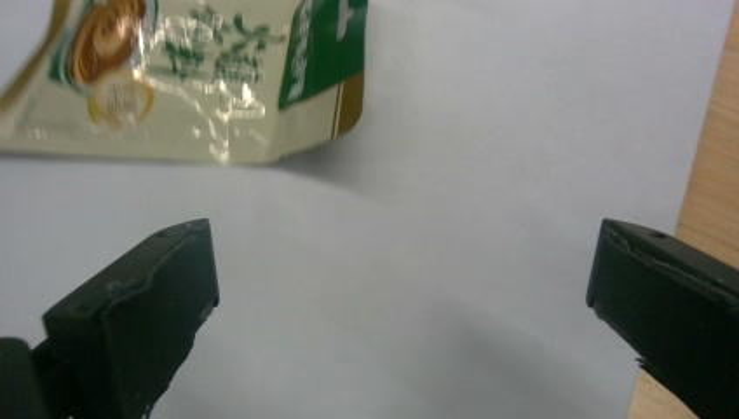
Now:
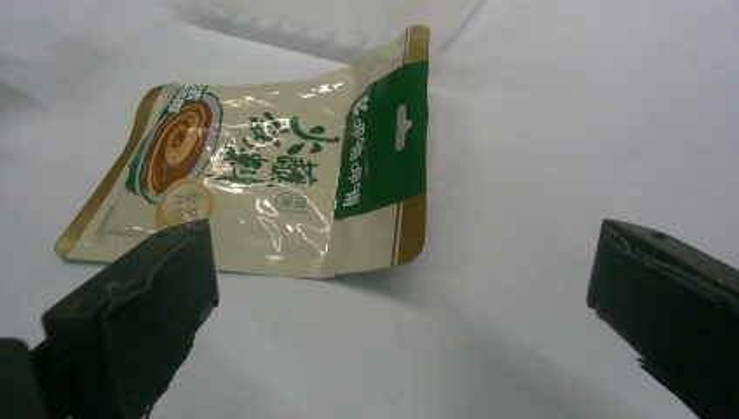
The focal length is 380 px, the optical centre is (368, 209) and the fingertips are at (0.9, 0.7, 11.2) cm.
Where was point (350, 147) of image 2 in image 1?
[295, 45]
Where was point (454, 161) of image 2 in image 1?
[396, 64]
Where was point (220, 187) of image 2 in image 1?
[159, 79]
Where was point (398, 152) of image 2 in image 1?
[339, 40]
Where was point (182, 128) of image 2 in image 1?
[111, 18]
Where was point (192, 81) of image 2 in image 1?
out of view
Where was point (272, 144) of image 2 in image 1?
[214, 37]
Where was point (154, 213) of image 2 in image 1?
[85, 105]
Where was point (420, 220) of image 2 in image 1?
[358, 93]
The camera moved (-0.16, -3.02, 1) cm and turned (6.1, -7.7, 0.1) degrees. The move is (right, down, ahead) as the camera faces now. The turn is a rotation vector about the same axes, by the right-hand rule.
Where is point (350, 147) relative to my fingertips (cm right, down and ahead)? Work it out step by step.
Same point in image 1: (295, 45)
Lens distortion: small
Without the rotation = (295, 45) rotated by (-6.1, 7.7, -0.1) degrees = (349, 93)
Disparity in y = 93 − 147 = -54 px
Pixels from centre = 93 − 209 = -116 px
Depth = (focal length × move down − pixels from centre × move ahead) / disparity = (380 × (-3.02) − (-116) × 1) / (-54) = (-1147.6 − (-116)) / (-54) = -1031.6 / (-54) = 19.1 cm
Right of the camera = (x − centre x) × depth / focal length = (350 − 368) × 19.1 / 380 = -0.9 cm
Down from the camera = (y − centre y) × depth / focal length = (147 − 209) × 19.1 / 380 = -3.1 cm
Offset = (right, down, depth) − fingertips = (-0.9, -3.1, 19.1) − (0.9, 0.7, 11.2) = (-1.8, -3.8, 7.9) cm
Between the fingers? no
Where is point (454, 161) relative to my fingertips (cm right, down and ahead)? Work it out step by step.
Same point in image 1: (396, 64)
Lens distortion: small
Without the rotation = (396, 64) rotated by (-6.1, 7.7, -0.1) degrees = (446, 106)
Disparity in y = 106 − 161 = -55 px
Pixels from centre = 106 − 209 = -103 px
Depth = (focal length × move down − pixels from centre × move ahead) / disparity = (380 × (-3.02) − (-103) × 1) / (-55) = (-1147.6 − (-103)) / (-55) = -1044.6 / (-55) = 19.0 cm
Right of the camera = (x − centre x) × depth / focal length = (454 − 368) × 19.0 / 380 = 4.3 cm
Down from the camera = (y − centre y) × depth / focal length = (161 − 209) × 19.0 / 380 = -2.4 cm
Offset = (right, down, depth) − fingertips = (4.3, -2.4, 19.0) − (0.9, 0.7, 11.2) = (3.4, -3.1, 7.8) cm
Between the fingers? no
